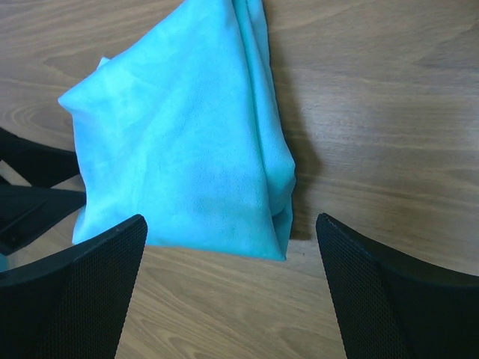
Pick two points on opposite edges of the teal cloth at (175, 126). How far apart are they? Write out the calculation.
Real size ≈ 17.1 cm
Endpoints: (165, 19), (188, 247)
Apparent size = √((188 - 165)² + (247 - 19)²) = 229 px
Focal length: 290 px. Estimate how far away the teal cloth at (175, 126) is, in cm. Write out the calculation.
Distance from the camera = focal length · real size / apparent size = 290 · 17.1 / 229 = 21.7 cm
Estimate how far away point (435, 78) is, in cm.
15.7
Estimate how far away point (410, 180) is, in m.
0.169
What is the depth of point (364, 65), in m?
0.176
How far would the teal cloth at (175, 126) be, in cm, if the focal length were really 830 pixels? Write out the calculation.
Distance from the camera = focal length · real size / apparent size = 830 · 17.1 / 229 = 62.0 cm
